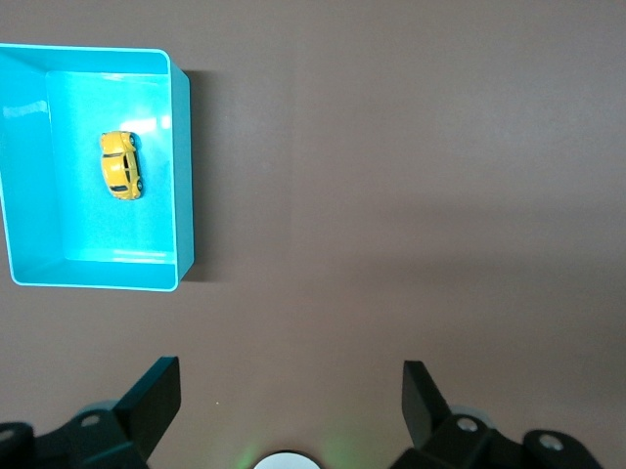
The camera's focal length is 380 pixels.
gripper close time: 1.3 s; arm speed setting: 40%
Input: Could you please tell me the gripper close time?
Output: 1.3 s
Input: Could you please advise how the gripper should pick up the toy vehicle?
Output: Grasp it gently by its two long sides and lift straight up to clear the container's walls.
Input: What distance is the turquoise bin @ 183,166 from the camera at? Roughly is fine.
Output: 56 centimeters
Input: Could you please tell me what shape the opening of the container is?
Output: Rectangular with rounded corners
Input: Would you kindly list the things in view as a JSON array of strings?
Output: ["blue bin", "yellow toy car", "black gripper fingers", "white round object", "grey-brown surface"]
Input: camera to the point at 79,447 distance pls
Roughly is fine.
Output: 10 centimeters
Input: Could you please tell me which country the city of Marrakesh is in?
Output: Morocco
